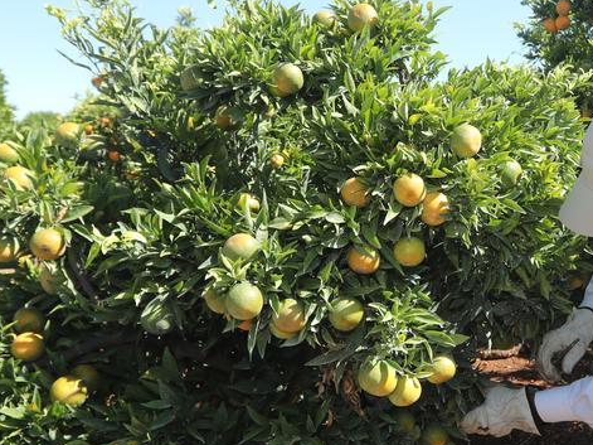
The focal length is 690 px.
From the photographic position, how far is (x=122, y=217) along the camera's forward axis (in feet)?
7.82

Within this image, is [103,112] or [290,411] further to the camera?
[103,112]

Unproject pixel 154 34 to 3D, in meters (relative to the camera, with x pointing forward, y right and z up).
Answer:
(2.86, -0.49, 0.70)

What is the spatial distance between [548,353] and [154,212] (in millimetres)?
1257

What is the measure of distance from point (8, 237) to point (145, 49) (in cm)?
97

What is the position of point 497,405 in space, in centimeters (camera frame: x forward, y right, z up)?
(206, 62, -57)

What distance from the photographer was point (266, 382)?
2254 millimetres

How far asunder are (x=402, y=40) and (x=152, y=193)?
0.93 m

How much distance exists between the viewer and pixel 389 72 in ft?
7.35

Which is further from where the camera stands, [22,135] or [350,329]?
[22,135]

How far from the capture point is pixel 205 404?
218cm

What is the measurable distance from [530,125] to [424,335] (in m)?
0.92

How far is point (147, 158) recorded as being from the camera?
8.28ft

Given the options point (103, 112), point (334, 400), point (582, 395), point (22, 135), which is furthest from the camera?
point (103, 112)

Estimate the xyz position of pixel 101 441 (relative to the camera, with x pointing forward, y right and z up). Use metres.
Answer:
(2.15, -0.53, -0.63)

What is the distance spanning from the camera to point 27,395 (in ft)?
6.95

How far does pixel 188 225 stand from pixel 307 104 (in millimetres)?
533

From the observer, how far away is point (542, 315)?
2.08 m

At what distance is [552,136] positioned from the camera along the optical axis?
7.29 feet

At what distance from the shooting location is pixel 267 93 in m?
2.23

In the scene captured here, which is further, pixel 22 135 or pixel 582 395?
pixel 22 135

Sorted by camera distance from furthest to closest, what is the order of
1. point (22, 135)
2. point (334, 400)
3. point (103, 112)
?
point (103, 112) > point (22, 135) > point (334, 400)

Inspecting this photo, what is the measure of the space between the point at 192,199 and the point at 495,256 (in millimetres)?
856
